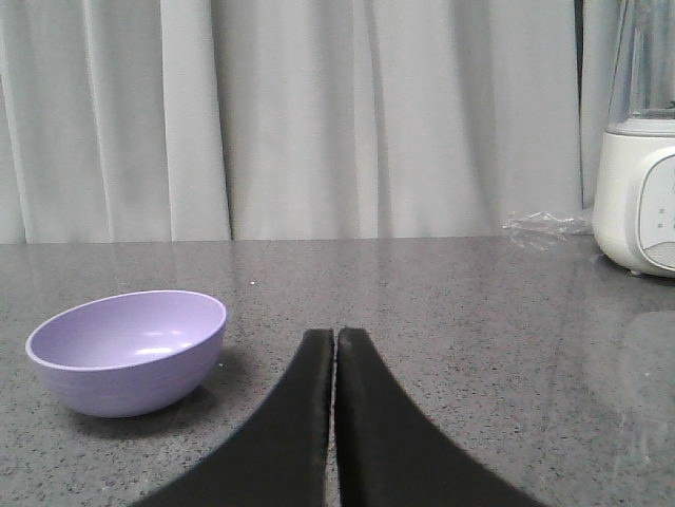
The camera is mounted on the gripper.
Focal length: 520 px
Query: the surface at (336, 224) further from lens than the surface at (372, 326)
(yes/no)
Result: yes
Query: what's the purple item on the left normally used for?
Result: Holding or mixing food
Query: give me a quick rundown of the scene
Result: A purple bowl sits on the left of a dark speckled countertop, with a white appliance with a clear upper part partly in view on the right. Some crumpled clear plastic lies near the appliance, and a pale grey curtain hangs behind. The dark gripper fingers reach in from the bottom of the frame.
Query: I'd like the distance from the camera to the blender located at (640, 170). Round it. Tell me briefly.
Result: 58 cm from the camera.
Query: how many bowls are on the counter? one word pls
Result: One
